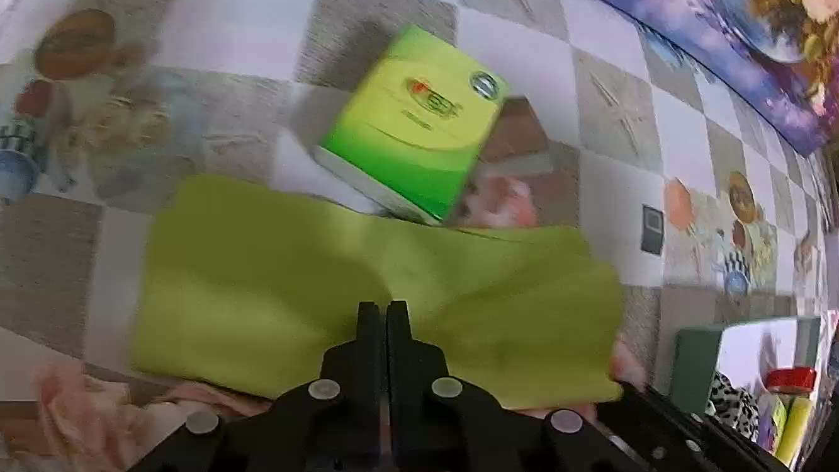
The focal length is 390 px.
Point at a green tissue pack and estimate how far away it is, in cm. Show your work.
Pixel: (407, 140)
Endpoints: (358, 88), (475, 162)
Apparent size = sqrt((475 - 358)^2 + (162 - 88)^2) = 138 px
Physical size ≈ 4.7 cm
Distance from the camera = focal length * physical size / apparent size = 390 * 4.7 / 138 = 13.3 cm
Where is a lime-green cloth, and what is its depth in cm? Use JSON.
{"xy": [257, 276], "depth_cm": 12.0}
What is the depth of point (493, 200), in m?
0.152
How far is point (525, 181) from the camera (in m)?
0.156
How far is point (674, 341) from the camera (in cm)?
15.9
